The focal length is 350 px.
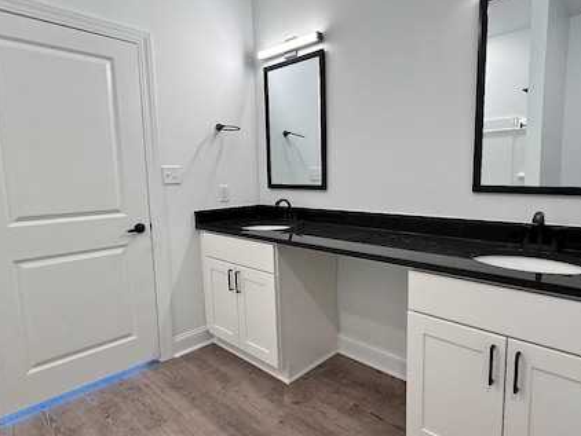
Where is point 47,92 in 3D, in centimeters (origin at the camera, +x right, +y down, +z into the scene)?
(-123, -65, 196)

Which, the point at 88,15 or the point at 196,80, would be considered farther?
the point at 196,80

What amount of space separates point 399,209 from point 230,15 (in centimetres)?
190

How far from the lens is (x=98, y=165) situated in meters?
2.14

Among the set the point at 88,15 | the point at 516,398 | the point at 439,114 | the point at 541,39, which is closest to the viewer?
the point at 516,398

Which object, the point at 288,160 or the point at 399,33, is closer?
the point at 399,33

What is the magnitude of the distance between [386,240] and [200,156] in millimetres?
1471

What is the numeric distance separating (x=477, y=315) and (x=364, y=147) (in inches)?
48.2

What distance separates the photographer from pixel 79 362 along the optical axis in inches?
84.9

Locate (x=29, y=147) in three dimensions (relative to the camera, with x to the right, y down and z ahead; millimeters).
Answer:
(-1297, -355, 1933)

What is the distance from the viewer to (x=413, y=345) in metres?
1.36

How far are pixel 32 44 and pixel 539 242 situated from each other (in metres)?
2.59

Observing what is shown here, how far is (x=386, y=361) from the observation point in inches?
83.2

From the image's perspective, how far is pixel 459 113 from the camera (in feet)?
5.45

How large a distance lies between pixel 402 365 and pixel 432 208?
952 millimetres

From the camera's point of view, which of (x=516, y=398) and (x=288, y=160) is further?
(x=288, y=160)

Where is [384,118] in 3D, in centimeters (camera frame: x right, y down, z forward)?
(55, -57, 197)

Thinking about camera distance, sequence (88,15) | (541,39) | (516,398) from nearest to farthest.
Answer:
(516,398) < (541,39) < (88,15)

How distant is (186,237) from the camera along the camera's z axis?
8.31 ft

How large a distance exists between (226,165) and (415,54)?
1510 mm

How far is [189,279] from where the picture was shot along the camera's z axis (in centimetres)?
257

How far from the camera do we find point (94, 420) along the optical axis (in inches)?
75.3

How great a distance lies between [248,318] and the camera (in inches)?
86.2
